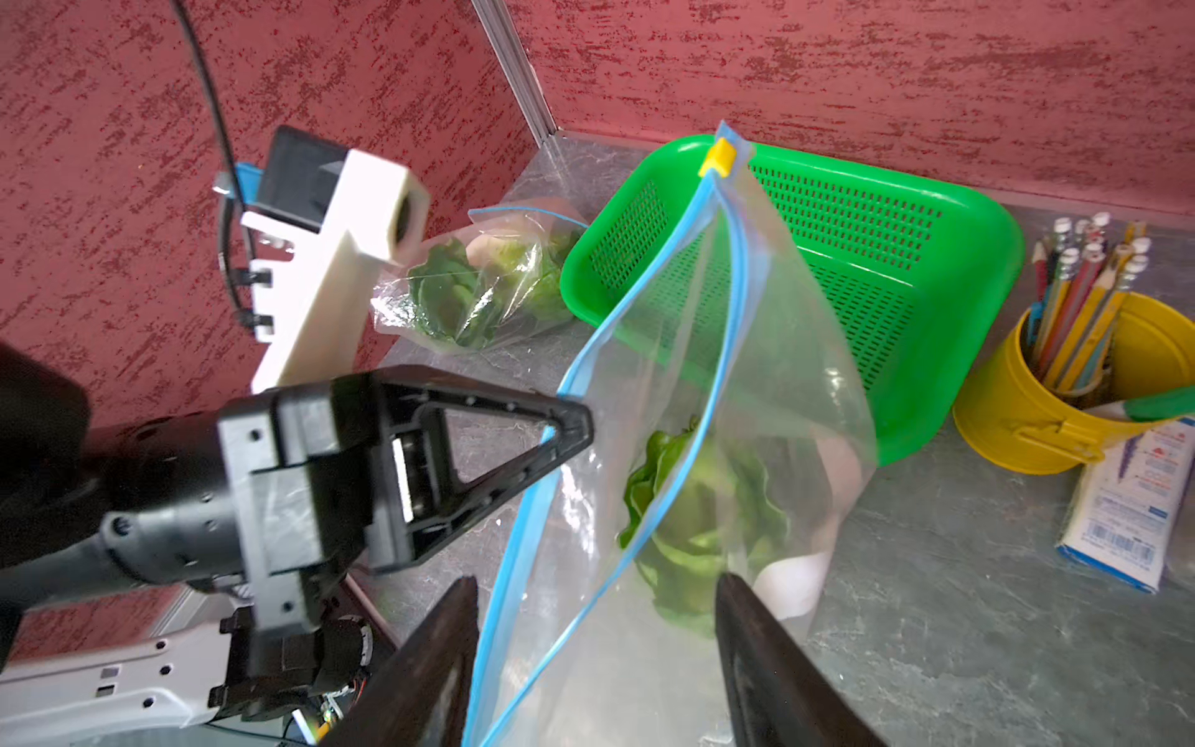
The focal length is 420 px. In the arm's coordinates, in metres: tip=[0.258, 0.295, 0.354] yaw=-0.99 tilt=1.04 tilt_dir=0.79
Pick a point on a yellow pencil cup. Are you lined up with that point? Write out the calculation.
Yellow pencil cup: at (1039, 437)
Spot straight below the gripper: (722, 630)
Gap right in the image ≈ 0.242 m
Gap up in the image ≈ 0.109 m
Image right, in the arm's axes = (cos(yaw), sin(yaw)) = (cos(-0.99), sin(-0.99)) = (0.549, -0.836)
Image up, in the arm's axes = (-sin(yaw), cos(yaw)) = (0.836, 0.549)
Move = gap right × image right + gap up × image up = 0.242 × (0.549, -0.836) + 0.109 × (0.836, 0.549) = (0.224, -0.142) m
New position = tip + move = (0.258, 0.295) + (0.224, -0.142) = (0.482, 0.153) m
Distance to move = √(0.224² + (-0.142)²) = 0.265 m
Lined up (within 0.02 m)? 0.265 ≥ 0.02, so no
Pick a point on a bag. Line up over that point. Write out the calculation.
Bag: at (475, 294)
Spot straight below the gripper: (722, 630)
Gap right in the image ≈ -0.209 m
Gap up in the image ≈ 0.299 m
Image right, in the arm's axes = (cos(yaw), sin(yaw)) = (cos(-0.99), sin(-0.99)) = (0.549, -0.836)
Image up, in the arm's axes = (-sin(yaw), cos(yaw)) = (0.836, 0.549)
Move = gap right × image right + gap up × image up = -0.209 × (0.549, -0.836) + 0.299 × (0.836, 0.549) = (0.135, 0.339) m
New position = tip + move = (0.258, 0.295) + (0.135, 0.339) = (0.393, 0.634) m
Distance to move = √(0.135² + 0.339²) = 0.365 m
Lined up before the move (within 0.02 m)? 0.365 ≥ 0.02, so no
